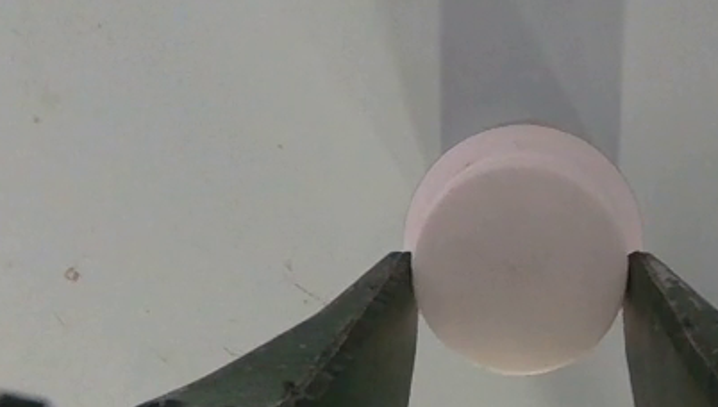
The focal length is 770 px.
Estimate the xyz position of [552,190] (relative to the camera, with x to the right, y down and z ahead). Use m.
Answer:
(0.036, -0.002, 0.138)

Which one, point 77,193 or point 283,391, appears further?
point 77,193

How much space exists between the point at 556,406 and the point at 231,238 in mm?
108

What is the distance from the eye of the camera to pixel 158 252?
0.243 m

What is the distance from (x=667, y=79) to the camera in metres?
0.204

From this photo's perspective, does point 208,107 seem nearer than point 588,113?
No

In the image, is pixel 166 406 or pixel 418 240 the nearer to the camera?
pixel 166 406

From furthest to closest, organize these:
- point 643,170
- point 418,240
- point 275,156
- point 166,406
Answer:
1. point 275,156
2. point 643,170
3. point 418,240
4. point 166,406

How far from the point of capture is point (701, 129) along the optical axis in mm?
203

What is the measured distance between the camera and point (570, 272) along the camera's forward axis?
14.0cm

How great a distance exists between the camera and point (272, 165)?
0.232 meters

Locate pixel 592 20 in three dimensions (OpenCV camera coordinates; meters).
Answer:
(0.065, -0.052, 0.207)

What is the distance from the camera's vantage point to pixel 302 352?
99 mm

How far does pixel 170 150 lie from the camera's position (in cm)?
23.8

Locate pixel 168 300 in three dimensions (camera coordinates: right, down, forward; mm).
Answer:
(-54, 29, 244)

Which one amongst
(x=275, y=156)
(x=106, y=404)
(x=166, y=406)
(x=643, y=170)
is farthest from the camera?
(x=106, y=404)

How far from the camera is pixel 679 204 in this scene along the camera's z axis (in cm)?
20.7

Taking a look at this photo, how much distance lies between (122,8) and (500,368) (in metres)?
0.156

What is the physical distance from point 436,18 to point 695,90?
0.076m

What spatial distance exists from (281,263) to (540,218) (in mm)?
111

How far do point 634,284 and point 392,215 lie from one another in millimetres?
106

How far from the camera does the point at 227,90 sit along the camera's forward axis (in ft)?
0.762

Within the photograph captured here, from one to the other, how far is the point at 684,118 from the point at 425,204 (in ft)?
0.324
